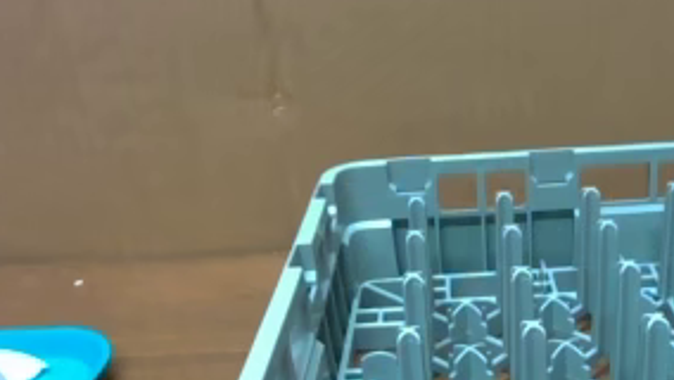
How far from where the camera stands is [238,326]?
54.4 centimetres

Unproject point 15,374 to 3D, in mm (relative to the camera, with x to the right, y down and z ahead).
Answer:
(-195, 115, 498)

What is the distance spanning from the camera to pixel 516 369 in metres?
0.383

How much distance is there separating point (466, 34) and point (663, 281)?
240 mm

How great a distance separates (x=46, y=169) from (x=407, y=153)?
291mm

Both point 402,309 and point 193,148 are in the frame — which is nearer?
point 402,309

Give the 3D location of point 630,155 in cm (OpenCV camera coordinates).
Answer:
(18.3, -2.2, 46.6)

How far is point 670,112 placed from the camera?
569 mm

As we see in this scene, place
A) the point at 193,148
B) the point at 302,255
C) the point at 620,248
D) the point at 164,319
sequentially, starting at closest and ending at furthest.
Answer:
the point at 302,255, the point at 620,248, the point at 164,319, the point at 193,148

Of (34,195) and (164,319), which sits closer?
(164,319)

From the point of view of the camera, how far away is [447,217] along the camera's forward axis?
1.660 ft

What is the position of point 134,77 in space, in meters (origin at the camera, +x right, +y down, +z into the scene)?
(-0.150, -0.083, 0.626)

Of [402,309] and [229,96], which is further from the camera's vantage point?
[229,96]

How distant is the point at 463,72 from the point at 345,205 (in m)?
0.153

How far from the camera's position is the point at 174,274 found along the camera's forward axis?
2.107 feet

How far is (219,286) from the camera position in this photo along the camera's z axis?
1.993 feet

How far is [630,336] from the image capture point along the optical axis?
361 mm

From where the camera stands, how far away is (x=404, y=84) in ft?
1.948

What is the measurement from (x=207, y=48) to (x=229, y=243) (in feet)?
0.519

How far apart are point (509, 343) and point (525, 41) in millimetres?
259

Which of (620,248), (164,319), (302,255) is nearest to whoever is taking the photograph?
(302,255)

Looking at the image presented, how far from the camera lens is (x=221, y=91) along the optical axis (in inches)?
24.34

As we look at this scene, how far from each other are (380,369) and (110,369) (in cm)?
18.8
